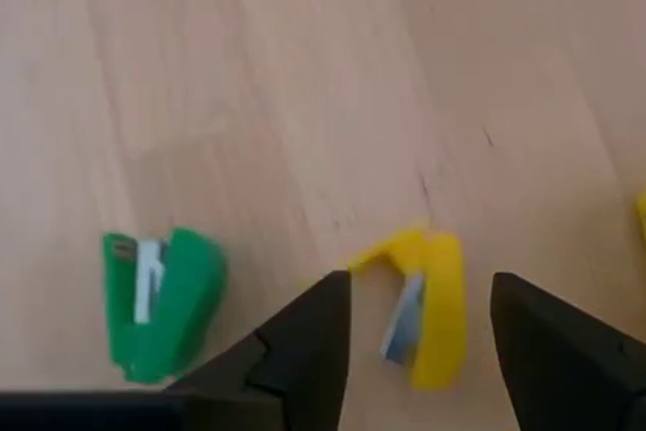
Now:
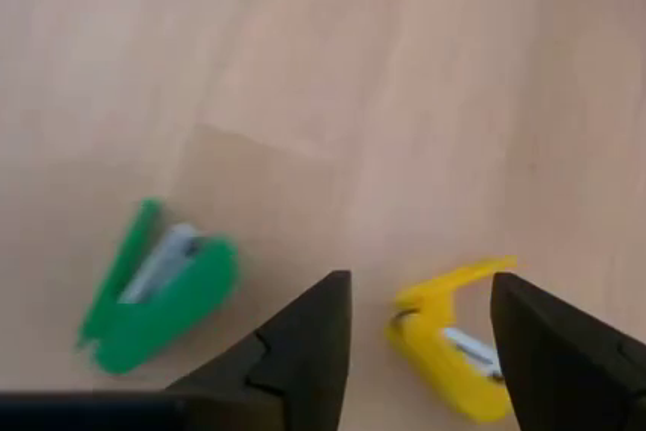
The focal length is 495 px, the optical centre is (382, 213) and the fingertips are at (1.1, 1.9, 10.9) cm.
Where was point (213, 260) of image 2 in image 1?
[190, 254]
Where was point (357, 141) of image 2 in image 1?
[262, 98]
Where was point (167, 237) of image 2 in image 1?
[142, 255]
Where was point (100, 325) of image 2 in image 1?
[126, 348]
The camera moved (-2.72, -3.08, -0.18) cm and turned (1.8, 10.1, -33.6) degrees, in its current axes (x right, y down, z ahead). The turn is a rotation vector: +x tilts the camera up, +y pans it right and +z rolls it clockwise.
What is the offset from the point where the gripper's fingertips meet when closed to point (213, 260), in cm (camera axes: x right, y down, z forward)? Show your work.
Match in image 1: (190, 254)
Lens distortion: small
Corrected for the turn = (190, 254) rotated by (-1.8, -10.1, 33.6) degrees = (92, 123)
Shift in y = 123 − 260 = -137 px
Pixels from centre = 123 − 213 = -90 px
Depth = (focal length × move down − pixels from centre × move ahead) / shift = (495 × (-3.08) − (-90) × (-0.18)) / (-137) = (-1524.6 − 16.2) / (-137) = -1540.8 / (-137) = 11.2 cm
Right of the camera = (x − centre x) × depth / focal length = (213 − 382) × 11.2 / 495 = -3.8 cm
Down from the camera = (y − centre y) × depth / focal length = (260 − 213) × 11.2 / 495 = 1.1 cm
Offset = (right, down, depth) − fingertips = (-3.8, 1.1, 11.2) − (1.1, 1.9, 10.9) = (-4.9, -0.8, 0.3) cm
Would the fingertips close on that exact spot? maybe
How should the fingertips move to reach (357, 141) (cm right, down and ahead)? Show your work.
Match in image 1: (262, 98)
Lens distortion: small
Corrected for the turn = (262, 98) rotated by (-1.8, -10.1, 33.6) degrees = (256, 34)
Shift in y = 34 − 141 = -107 px
Pixels from centre = 34 − 213 = -179 px
Depth = (focal length × move down − pixels from centre × move ahead) / shift = (495 × (-3.08) − (-179) × (-0.18)) / (-107) = (-1524.6 − 32.22) / (-107) = -1556.82 / (-107) = 14.5 cm
Right of the camera = (x − centre x) × depth / focal length = (357 − 382) × 14.5 / 495 = -0.7 cm
Down from the camera = (y − centre y) × depth / focal length = (141 − 213) × 14.5 / 495 = -2.1 cm
Offset = (right, down, depth) − fingertips = (-0.7, -2.1, 14.5) − (1.1, 1.9, 10.9) = (-1.8, -4.0, 3.6) cm
Would the fingertips close on that exact spot? no
